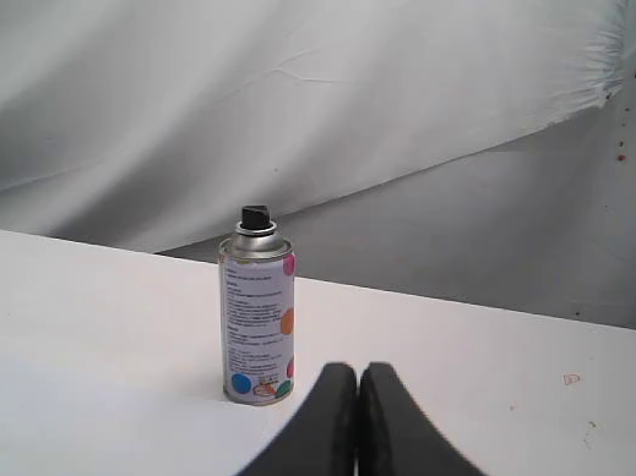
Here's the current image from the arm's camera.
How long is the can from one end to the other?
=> 6.5 inches
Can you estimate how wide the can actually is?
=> 2.2 inches
